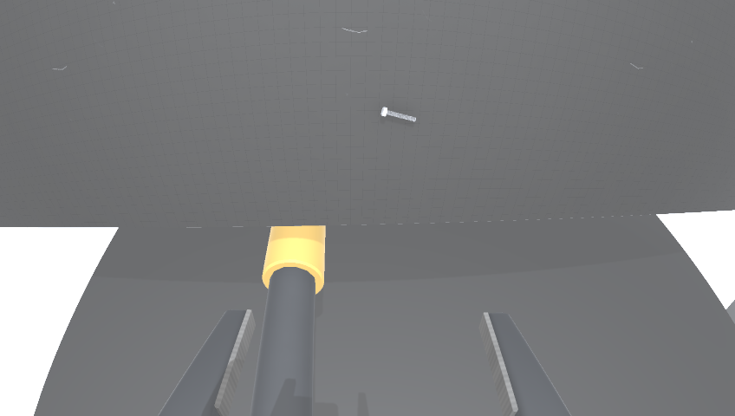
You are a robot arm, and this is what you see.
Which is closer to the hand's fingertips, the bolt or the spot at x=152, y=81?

the bolt

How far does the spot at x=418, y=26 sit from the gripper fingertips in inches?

12.1 in

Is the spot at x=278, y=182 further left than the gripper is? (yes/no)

yes

